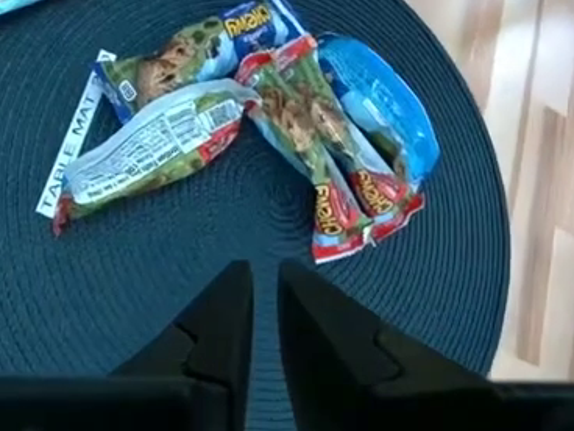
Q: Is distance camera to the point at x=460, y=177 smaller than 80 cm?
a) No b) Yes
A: b) Yes
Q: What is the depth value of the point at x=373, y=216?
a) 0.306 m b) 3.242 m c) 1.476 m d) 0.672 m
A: a) 0.306 m
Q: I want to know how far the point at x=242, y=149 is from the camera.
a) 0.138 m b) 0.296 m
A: b) 0.296 m
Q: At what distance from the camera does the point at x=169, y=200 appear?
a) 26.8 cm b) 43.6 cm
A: a) 26.8 cm
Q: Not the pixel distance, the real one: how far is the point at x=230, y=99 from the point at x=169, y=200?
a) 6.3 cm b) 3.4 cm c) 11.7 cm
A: a) 6.3 cm
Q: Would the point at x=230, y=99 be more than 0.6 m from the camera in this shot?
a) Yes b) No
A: b) No
